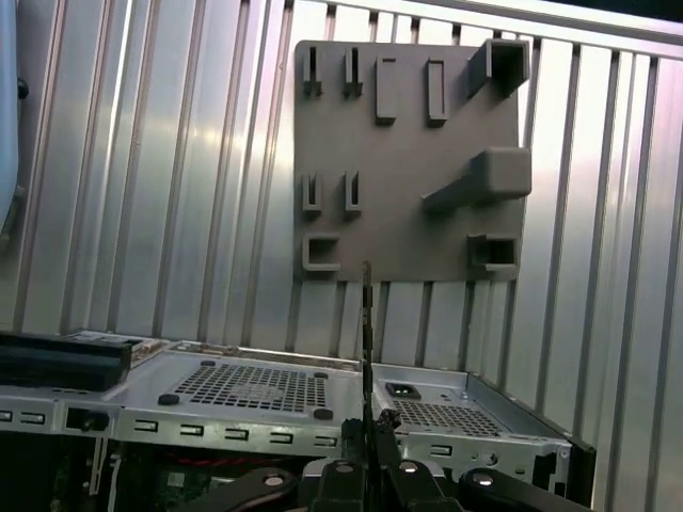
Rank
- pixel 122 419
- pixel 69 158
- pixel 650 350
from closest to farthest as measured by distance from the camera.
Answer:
pixel 122 419 < pixel 69 158 < pixel 650 350

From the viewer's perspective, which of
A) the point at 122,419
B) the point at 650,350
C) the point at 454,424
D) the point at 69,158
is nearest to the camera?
the point at 122,419

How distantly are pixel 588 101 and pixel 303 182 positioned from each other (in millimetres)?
287

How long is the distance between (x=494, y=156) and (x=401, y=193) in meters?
0.140

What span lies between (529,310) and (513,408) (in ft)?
0.421

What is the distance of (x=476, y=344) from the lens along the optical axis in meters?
0.390

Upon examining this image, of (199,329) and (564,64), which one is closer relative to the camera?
(199,329)

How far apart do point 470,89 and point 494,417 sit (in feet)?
0.930

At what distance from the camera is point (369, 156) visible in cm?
37.9

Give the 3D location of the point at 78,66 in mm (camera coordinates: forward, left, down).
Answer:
(370, 231, -173)

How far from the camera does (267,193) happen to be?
379 millimetres

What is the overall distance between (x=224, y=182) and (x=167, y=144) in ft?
0.201

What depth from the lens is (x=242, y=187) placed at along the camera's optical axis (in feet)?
1.240

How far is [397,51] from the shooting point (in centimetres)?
38.2

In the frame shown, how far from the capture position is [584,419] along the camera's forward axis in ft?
1.296

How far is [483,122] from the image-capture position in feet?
1.269

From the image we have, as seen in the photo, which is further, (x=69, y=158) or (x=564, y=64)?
(x=564, y=64)

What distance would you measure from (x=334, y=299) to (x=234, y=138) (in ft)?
0.559

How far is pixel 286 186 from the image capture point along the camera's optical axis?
1.244 ft

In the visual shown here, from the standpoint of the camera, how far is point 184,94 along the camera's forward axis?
376 mm

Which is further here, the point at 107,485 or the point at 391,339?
the point at 391,339

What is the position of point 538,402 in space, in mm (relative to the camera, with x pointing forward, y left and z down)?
(392, -185, 132)

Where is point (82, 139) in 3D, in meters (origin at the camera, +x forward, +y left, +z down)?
(0.369, 0.227, -0.108)
